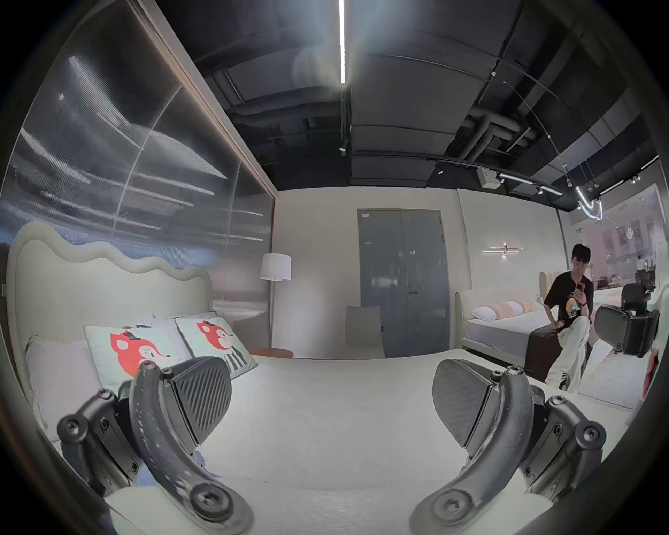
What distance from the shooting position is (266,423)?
1.693ft

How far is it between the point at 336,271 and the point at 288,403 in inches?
91.40

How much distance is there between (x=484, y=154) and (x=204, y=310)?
5.257m

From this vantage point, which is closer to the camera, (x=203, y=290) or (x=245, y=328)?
(x=203, y=290)

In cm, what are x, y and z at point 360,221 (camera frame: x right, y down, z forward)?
(39.9, -72.6, 304.7)

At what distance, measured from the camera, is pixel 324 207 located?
3116 millimetres

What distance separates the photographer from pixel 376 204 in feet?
10.083

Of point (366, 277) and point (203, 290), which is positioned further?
point (366, 277)

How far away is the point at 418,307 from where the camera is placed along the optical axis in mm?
2800

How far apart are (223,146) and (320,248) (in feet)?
6.379

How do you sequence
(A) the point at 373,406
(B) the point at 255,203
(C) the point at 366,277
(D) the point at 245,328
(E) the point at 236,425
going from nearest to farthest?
(E) the point at 236,425, (A) the point at 373,406, (D) the point at 245,328, (B) the point at 255,203, (C) the point at 366,277

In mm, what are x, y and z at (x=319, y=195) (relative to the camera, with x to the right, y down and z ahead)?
(-256, -1200, 3159)

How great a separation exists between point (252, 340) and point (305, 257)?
1437 mm

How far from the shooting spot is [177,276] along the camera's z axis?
105.7 cm

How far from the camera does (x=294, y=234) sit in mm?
3066

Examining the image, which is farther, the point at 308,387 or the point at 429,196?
the point at 429,196

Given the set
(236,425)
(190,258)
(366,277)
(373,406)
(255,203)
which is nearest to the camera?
(236,425)

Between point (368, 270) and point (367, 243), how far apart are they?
409mm

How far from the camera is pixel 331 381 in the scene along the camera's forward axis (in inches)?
35.97

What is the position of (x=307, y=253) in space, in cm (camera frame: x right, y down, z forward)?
(-42.1, -22.1, 300.2)

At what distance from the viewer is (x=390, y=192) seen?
309.4cm

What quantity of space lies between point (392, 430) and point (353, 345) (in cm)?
145.9

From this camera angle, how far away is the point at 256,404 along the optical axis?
0.632 metres
